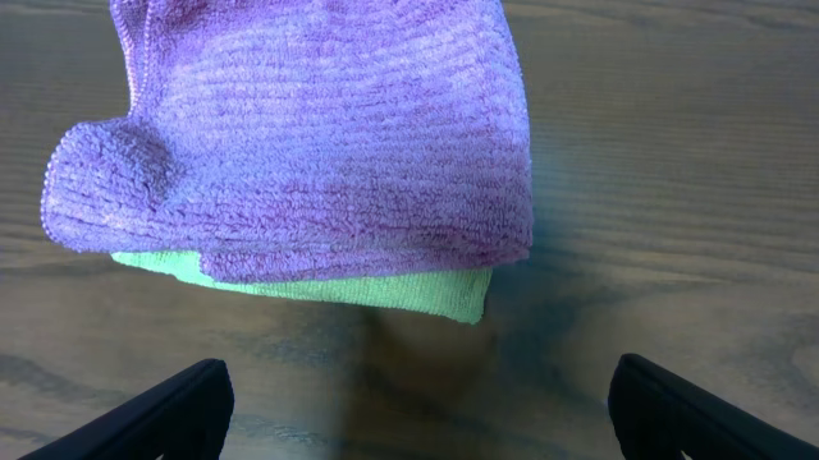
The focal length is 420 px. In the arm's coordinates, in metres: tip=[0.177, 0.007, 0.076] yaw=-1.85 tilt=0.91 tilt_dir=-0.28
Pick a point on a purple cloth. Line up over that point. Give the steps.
Purple cloth: at (314, 153)
Going straight down, the gripper lands at: (408, 404)
Gap right in the image: about -0.035 m
Gap up in the image: about 0.079 m
Image right, in the arm's axes = (cos(yaw), sin(yaw)) = (cos(-1.85), sin(-1.85)) = (-0.276, -0.961)
Image up, in the arm's axes = (-sin(yaw), cos(yaw)) = (0.961, -0.276)
Move = gap right * image right + gap up * image up = -0.035 * (-0.276, -0.961) + 0.079 * (0.961, -0.276) = (0.086, 0.012) m
New position = tip + move = (0.177, 0.007) + (0.086, 0.012) = (0.263, 0.019) m
Length of the move = sqrt(0.086^2 + 0.012^2) = 0.087 m
Lined up already (within 0.02 m)? 0.087 >= 0.02, so no
